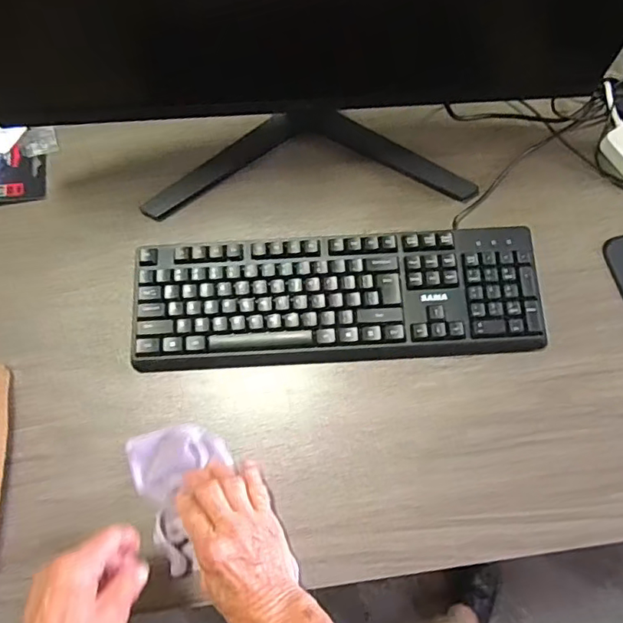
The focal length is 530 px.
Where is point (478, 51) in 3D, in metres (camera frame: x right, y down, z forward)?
(0.204, -0.316, 0.631)

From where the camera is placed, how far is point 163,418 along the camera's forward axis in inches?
21.81

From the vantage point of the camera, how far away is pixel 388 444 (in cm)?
54.5

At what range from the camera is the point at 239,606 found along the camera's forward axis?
0.448 m

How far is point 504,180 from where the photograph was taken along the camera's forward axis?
0.610 meters

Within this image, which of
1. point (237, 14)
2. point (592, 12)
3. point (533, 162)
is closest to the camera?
point (592, 12)

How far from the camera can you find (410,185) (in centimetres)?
62.3

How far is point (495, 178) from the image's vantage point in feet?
2.003

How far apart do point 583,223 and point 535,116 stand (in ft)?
0.471

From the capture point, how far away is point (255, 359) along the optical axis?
564mm

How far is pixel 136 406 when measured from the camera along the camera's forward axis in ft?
1.844

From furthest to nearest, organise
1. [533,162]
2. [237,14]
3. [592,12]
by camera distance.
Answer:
[237,14], [533,162], [592,12]

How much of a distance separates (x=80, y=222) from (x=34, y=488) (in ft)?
0.964

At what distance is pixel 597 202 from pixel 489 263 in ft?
0.544

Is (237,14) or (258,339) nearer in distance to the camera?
(258,339)

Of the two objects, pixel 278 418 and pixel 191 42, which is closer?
pixel 278 418

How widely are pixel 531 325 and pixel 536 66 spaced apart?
0.954 ft

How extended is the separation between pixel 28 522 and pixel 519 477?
480 millimetres

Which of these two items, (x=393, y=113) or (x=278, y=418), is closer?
(x=278, y=418)

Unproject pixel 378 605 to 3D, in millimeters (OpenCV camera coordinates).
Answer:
(146, 629, 1147)

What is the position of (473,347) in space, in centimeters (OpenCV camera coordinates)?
(17.0, 3.8, 55.0)

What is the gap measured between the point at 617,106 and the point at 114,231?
623mm

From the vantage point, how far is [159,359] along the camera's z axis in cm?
56.0
